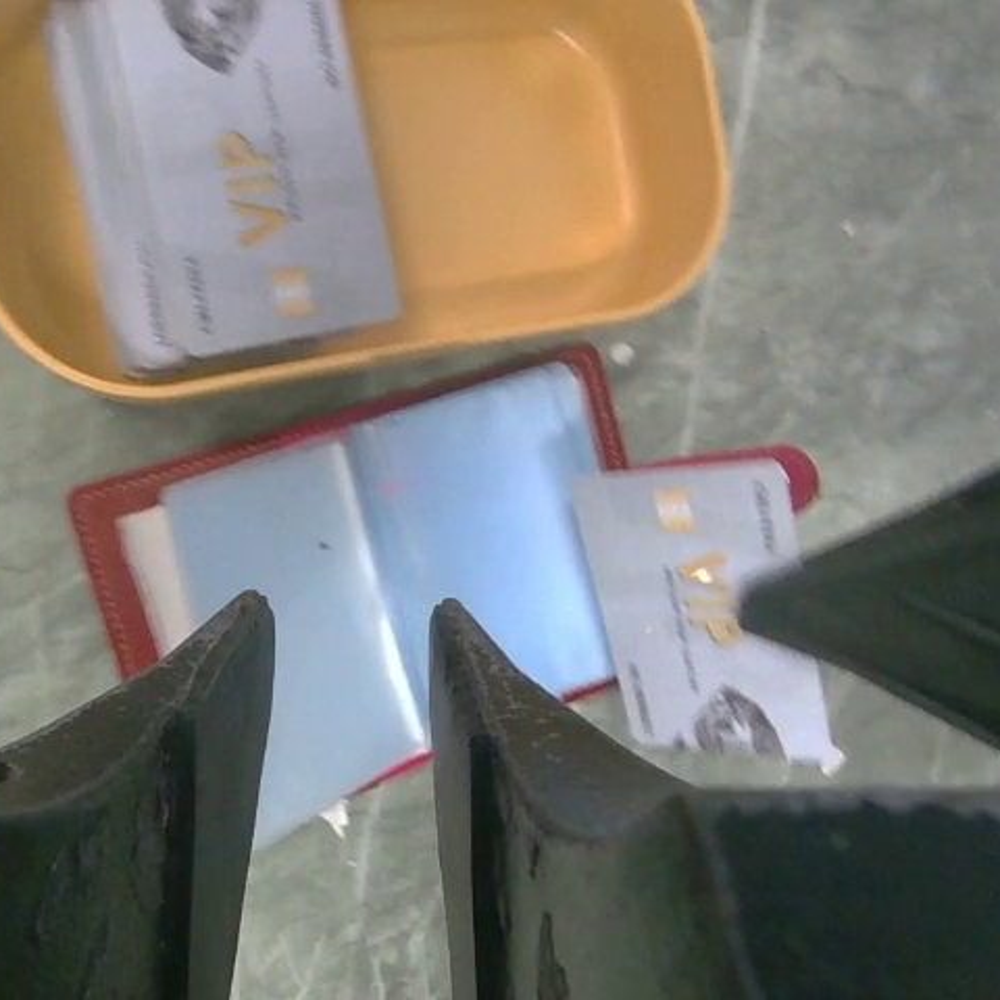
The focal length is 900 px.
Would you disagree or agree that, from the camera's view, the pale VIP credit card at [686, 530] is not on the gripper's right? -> disagree
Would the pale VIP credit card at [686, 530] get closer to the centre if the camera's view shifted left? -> no
